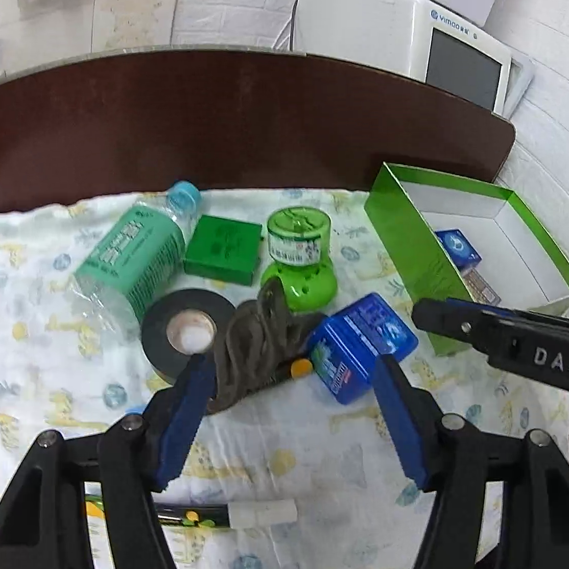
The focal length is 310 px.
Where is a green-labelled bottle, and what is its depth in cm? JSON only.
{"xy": [138, 262], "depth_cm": 19.4}
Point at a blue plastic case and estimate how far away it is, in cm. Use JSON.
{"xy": [360, 347], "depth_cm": 18.9}
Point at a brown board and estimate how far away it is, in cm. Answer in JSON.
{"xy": [195, 119], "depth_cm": 23.5}
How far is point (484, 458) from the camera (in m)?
0.057
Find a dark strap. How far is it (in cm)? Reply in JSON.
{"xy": [256, 345], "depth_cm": 17.9}
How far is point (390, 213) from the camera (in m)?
0.321
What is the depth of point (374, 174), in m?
0.347
